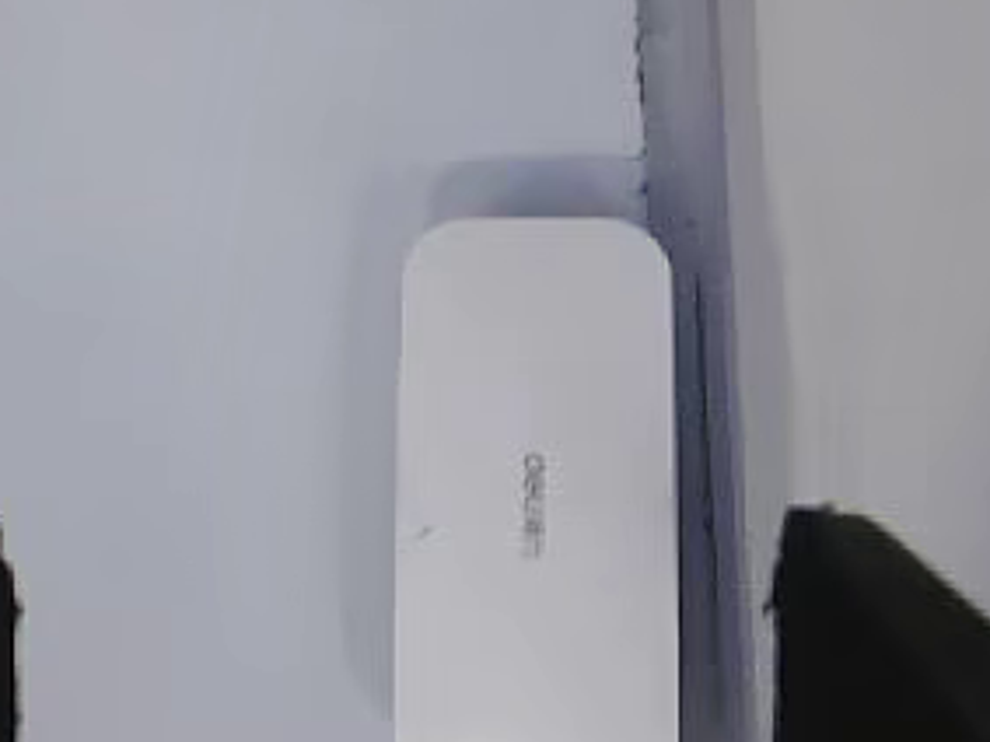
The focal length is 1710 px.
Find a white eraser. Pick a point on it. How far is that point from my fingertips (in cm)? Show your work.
Where the fingertips would meet: pixel (387, 625), depth ≈ 12.1 cm
White eraser: pixel (540, 320), depth ≈ 38.7 cm
Ahead = object depth − fingertip depth = 38.7 − 12.1 = 26.6 cm
Right of the fingertips ≈ 3.2 cm
Down from the fingertips ≈ -1.3 cm
Distance = √(ahead² + right² + down²) = √(26.6² + 3.2² + (-1.3)²) = 26.8 cm
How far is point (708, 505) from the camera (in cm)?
40.2
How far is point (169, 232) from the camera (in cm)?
42.9
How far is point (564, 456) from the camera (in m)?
0.380
